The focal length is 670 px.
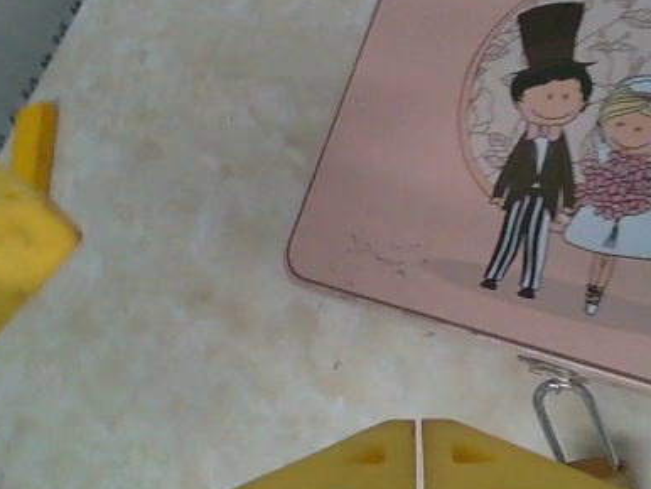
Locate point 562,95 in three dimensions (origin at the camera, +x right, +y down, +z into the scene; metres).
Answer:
(0.093, -0.058, 0.248)

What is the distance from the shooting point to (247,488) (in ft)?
0.246

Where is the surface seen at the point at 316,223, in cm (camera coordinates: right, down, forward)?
(-0.3, -0.9, 29.1)

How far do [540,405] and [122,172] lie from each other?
35.5 centimetres

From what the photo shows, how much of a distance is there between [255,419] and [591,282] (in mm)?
222

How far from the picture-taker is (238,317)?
40.9cm

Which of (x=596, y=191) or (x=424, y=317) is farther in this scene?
(x=424, y=317)

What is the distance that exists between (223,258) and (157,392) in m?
0.089

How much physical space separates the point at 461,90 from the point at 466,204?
0.051 meters

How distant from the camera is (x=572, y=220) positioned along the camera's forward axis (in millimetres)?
234

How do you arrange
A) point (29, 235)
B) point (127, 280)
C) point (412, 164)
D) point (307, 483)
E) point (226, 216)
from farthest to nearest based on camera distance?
point (127, 280) → point (226, 216) → point (412, 164) → point (29, 235) → point (307, 483)

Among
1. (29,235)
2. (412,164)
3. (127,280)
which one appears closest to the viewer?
(29,235)

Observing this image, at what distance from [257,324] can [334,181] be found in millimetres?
139

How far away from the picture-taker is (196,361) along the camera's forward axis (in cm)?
41.7

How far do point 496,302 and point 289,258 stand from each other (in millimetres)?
95

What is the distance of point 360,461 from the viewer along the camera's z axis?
8.0cm

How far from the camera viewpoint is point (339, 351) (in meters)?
0.367

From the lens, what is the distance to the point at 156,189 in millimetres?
477

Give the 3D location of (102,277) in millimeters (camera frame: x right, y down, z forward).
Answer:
(-152, 22, 479)

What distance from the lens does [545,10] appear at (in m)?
0.261

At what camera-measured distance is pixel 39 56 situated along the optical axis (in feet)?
2.137

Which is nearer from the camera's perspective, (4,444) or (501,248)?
(501,248)

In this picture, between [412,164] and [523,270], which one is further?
[412,164]
